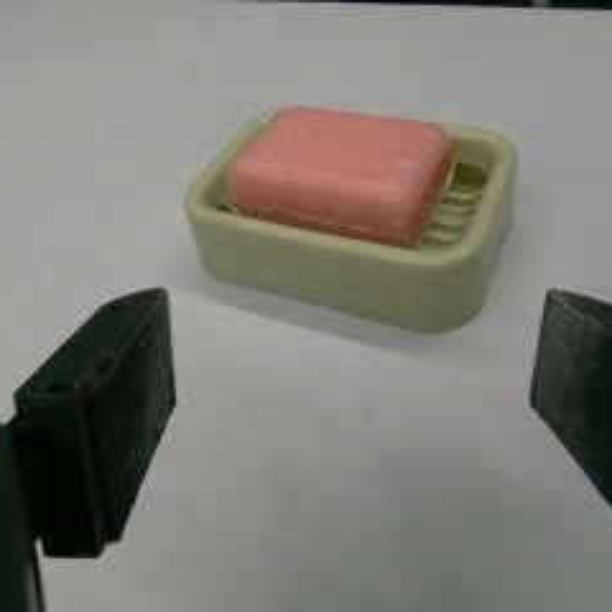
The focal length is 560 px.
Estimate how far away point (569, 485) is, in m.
0.159
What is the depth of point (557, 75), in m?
0.308
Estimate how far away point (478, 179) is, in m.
0.230
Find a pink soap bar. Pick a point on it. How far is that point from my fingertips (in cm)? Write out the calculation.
Where the fingertips would meet: at (351, 338), depth ≈ 11.2 cm
Pink soap bar: at (337, 172), depth ≈ 20.1 cm
Ahead = object depth - fingertip depth = 20.1 - 11.2 = 8.9 cm
Right of the fingertips ≈ 0.2 cm
Down from the fingertips ≈ -5.5 cm
Distance = sqrt(ahead^2 + right^2 + down^2) = sqrt(8.9^2 + 0.2^2 + (-5.5)^2) = 10.5 cm
